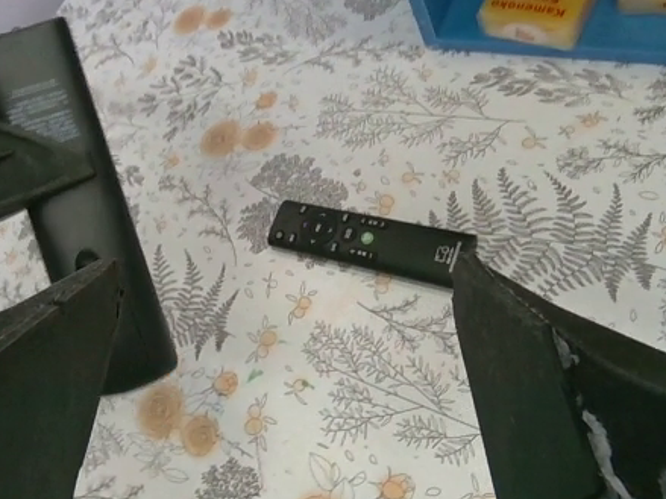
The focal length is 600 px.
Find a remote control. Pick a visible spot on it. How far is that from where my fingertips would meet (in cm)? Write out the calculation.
Where the fingertips would meet: at (286, 274), depth ≈ 14.9 cm
Remote control: at (417, 252), depth ≈ 39.7 cm
Forward = object depth - fingertip depth = 39.7 - 14.9 = 24.8 cm
Right of the fingertips ≈ 8.5 cm
Down from the fingertips ≈ 1.7 cm
Distance = √(forward² + right² + down²) = √(24.8² + 8.5² + 1.7²) = 26.3 cm
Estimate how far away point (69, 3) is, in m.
0.778
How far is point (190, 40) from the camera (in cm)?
63.1
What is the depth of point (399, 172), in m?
0.449
